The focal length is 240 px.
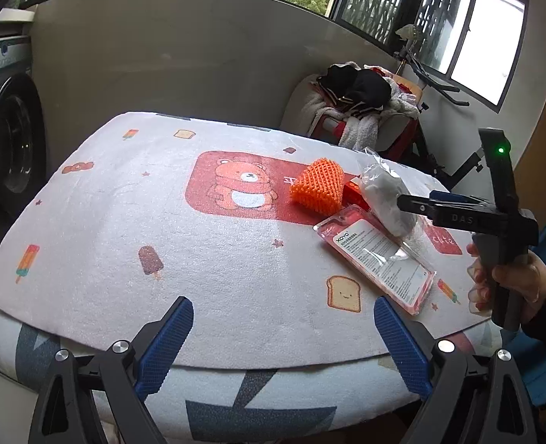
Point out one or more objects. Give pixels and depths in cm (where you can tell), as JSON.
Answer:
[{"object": "white label", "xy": [380, 258], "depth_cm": 27.2}, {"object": "washing machine", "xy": [9, 147]}, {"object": "bear-print mat", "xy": [167, 213], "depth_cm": 26.4}, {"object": "orange foam net", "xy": [316, 186]}]

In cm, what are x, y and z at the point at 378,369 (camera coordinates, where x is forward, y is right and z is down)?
(17.6, 9.8, 13.7)

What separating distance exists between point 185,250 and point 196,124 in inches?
14.38

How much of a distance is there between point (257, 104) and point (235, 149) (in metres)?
0.91

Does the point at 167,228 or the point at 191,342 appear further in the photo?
the point at 167,228

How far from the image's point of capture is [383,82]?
0.89 m

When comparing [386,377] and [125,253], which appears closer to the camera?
[386,377]

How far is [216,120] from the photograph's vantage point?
1128 millimetres

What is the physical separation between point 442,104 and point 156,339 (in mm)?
1919

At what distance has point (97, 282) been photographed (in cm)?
17.4

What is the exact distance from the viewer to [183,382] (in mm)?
140

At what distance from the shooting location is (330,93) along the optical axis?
1.07 m

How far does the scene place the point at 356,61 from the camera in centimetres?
122.9

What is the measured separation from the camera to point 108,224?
0.741 ft

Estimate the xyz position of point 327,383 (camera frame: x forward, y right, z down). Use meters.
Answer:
(0.162, 0.045, 0.135)

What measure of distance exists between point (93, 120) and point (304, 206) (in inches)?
40.18

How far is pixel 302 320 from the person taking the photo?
20.4 cm

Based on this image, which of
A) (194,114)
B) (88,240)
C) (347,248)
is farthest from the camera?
(194,114)
